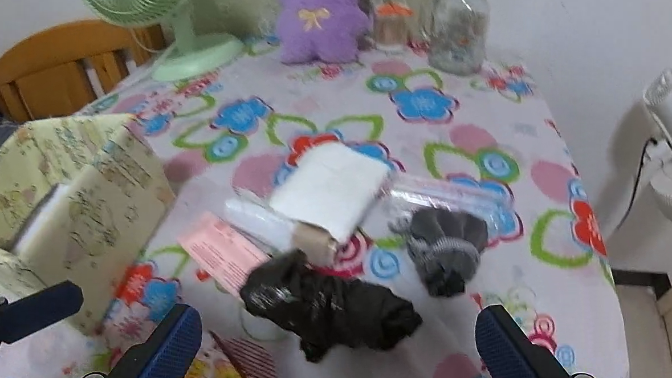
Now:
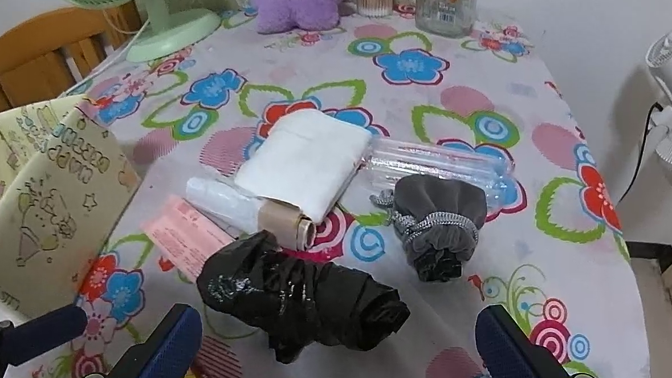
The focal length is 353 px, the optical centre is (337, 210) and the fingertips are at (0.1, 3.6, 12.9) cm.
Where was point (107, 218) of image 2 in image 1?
[145, 230]
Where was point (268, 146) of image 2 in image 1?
[300, 175]
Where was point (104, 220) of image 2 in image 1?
[142, 232]
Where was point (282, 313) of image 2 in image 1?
[314, 319]
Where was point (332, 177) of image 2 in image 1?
[356, 205]
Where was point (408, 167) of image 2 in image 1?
[421, 199]
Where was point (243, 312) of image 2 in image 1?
[280, 318]
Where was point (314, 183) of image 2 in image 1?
[341, 210]
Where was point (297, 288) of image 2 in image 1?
[327, 298]
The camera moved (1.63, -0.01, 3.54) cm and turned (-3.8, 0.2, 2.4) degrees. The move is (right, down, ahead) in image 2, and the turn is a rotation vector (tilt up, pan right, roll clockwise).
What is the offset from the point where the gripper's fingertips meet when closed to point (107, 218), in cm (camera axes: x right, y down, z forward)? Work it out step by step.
Match in image 1: (145, 230)
Lens distortion: too large to triangulate
Depth ~ 23.5 cm
Right of the camera ~ -18.2 cm
Down from the camera ~ 0.6 cm
Offset = (right, down, depth) - fingertips = (-18.2, 0.6, 23.5) - (0.1, 3.6, 12.9) = (-18.3, -3.0, 10.6) cm
Is that point where the fingertips would close? no
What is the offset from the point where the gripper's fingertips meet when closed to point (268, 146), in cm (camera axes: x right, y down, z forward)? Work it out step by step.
Match in image 1: (300, 175)
Lens distortion: small
Without the rotation = (300, 175) rotated by (3.8, -0.2, -2.4) degrees = (296, 153)
Parallax in x = 296 - 268 = 28 px
Pixels from centre = 296 - 337 = -41 px
Depth = (focal length * move right - pixels from centre * move ahead) / parallax = (353 * 1.63 - (-41) * 3.54) / 28 = (575.39 - (-145.14)) / 28 = 720.53 / 28 = 25.7 cm
Right of the camera ~ -5.1 cm
Down from the camera ~ -4.8 cm
Offset = (right, down, depth) - fingertips = (-5.1, -4.8, 25.7) - (0.1, 3.6, 12.9) = (-5.2, -8.4, 12.8) cm
Is that point where the fingertips would close? no
